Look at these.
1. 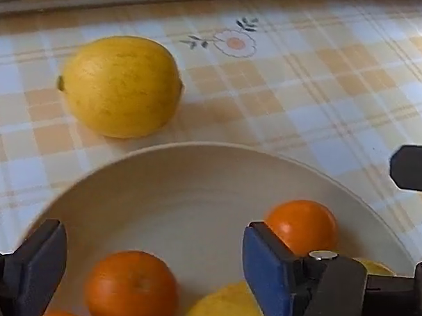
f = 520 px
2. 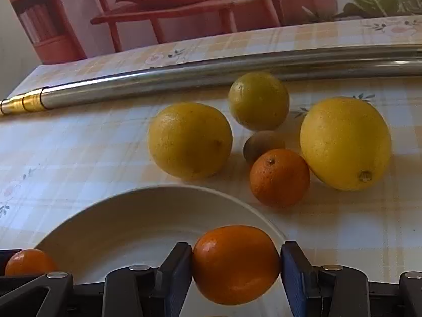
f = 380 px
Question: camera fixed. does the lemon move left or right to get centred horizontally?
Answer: left

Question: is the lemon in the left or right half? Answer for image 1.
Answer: left

